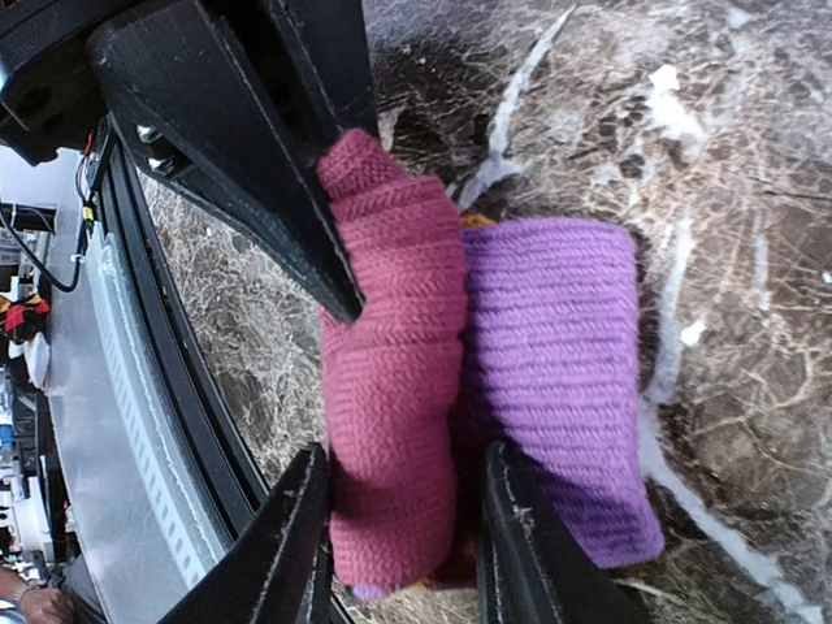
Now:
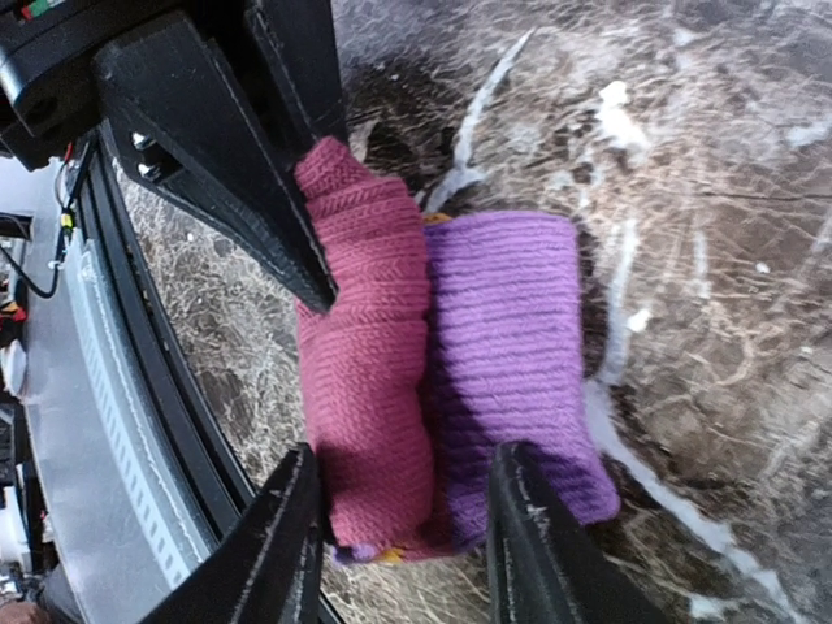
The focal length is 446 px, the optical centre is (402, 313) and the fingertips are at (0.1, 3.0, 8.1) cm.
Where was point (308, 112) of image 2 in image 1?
[333, 100]
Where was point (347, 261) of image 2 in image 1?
[375, 272]
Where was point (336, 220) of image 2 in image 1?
[363, 224]
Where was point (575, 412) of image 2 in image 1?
[627, 455]
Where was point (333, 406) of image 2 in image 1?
[350, 436]
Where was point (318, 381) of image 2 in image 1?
[337, 406]
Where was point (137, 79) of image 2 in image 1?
[135, 65]
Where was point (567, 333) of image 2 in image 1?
[623, 365]
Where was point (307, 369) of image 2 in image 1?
[328, 386]
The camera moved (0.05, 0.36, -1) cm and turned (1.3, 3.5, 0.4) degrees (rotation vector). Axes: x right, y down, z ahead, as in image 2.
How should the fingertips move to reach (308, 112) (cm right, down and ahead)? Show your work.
In image 1: (333, 100)
Lens distortion: too large to triangulate
Depth by eye: about 8.6 cm
Right of the camera: about -2.0 cm
Down from the camera: about -4.2 cm
Offset = (right, down, depth) - fingertips = (-2.0, -4.2, 8.6) - (0.1, 3.0, 8.1) = (-2.1, -7.2, 0.5) cm
Between the fingers? no
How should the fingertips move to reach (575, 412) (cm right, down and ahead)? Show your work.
In image 1: (627, 455)
Lens distortion: too large to triangulate
Depth by eye: about 8.4 cm
Right of the camera: about 3.5 cm
Down from the camera: about 2.0 cm
Offset = (right, down, depth) - fingertips = (3.5, 2.0, 8.4) - (0.1, 3.0, 8.1) = (3.4, -1.0, 0.3) cm
Between the fingers? maybe
